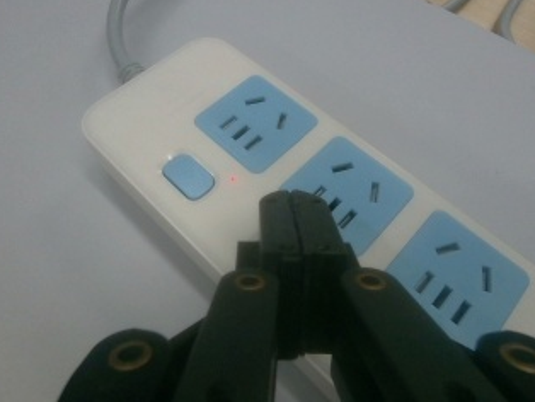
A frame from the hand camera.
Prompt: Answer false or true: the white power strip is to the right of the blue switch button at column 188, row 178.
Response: true

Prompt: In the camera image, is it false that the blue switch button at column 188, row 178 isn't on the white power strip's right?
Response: no

